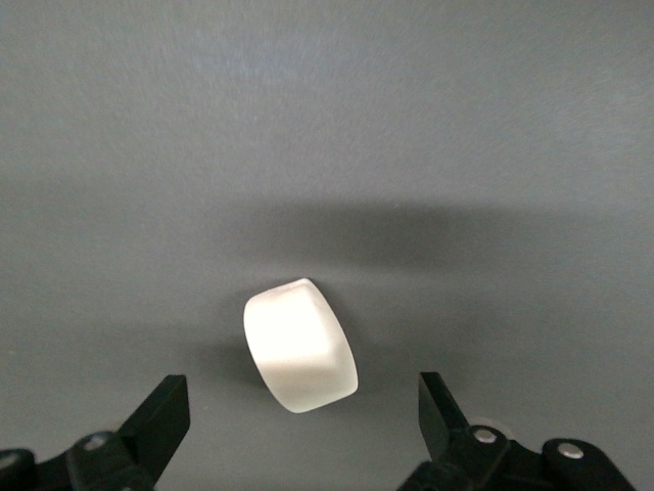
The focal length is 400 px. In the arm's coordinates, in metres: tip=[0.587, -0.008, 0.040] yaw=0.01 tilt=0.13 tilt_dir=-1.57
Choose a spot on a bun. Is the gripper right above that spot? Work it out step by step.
Bun: at (298, 347)
Spot straight below the gripper: (306, 388)
Offset right in the picture ≈ -0.003 m
Offset up in the picture ≈ 0.019 m
Picture right, in the arm's axes = (cos(yaw), sin(yaw)) = (cos(0.01), sin(0.01)) = (1.000, 0.010)
Picture up, in the arm's axes = (-sin(yaw), cos(yaw)) = (-0.010, 1.000)
Move = offset right × picture right + offset up × picture up = -0.003 × (1.000, 0.010) + 0.019 × (-0.010, 1.000) = (-0.003, 0.019) m
New position = tip + move = (0.587, -0.008) + (-0.003, 0.019) = (0.584, 0.011) m
Length of the move = √((-0.003)² + 0.019²) = 0.019 m
Lined up (within 0.02 m)? 0.019 < 0.02, so yes
